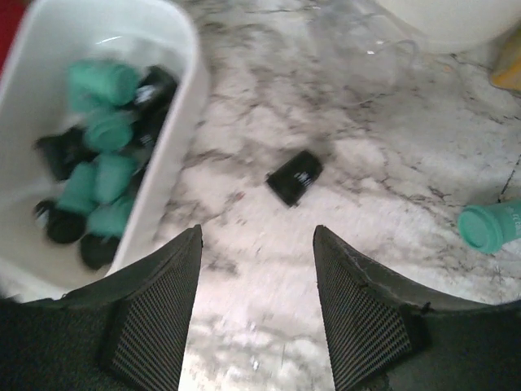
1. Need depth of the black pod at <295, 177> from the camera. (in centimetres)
Close to 24.9 cm.
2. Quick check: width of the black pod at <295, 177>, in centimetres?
About 2.7 cm, judging by the image.
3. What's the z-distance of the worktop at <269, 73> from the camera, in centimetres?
Approximately 28.8 cm.
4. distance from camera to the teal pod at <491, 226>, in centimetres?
21.7 cm, roughly.
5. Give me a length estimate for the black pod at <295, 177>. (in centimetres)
4.5 cm end to end.
